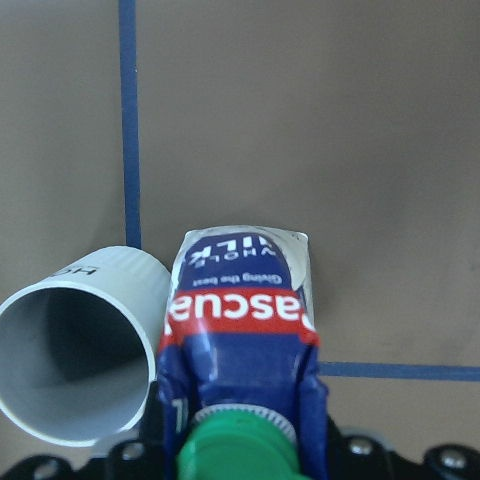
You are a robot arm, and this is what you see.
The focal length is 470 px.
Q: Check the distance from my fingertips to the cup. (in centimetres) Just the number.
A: 15.2
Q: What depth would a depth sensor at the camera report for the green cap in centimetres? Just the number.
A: 11.9
